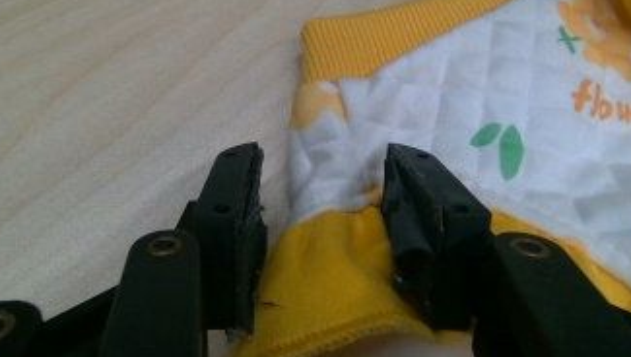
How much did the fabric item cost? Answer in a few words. Can't tell from the photo.
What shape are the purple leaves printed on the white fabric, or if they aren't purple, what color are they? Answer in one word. Green
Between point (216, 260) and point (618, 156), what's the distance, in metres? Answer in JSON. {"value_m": 0.100}
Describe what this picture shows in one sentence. A black two-fingered gripper is positioned around the edge of a quilted white and yellow fabric item lying on a pale wood-grain surface.
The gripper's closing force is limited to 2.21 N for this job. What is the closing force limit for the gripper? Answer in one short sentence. The closing force limit is 2.21 N.
